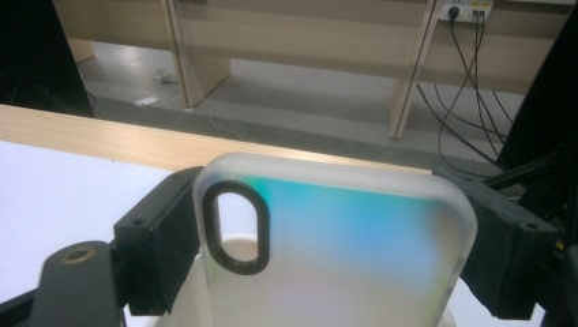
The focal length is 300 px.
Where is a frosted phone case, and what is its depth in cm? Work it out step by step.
Position in the image: (366, 235)
Endpoints: (201, 240), (472, 240)
Apparent span = 472 − 201 = 271 px
Real span ≈ 7.0 cm
Depth = focal length × real span / apparent span = 300 × 7.0 / 271 = 7.7 cm
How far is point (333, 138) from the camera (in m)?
1.535
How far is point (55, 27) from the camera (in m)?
1.059
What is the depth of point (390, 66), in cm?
135.2
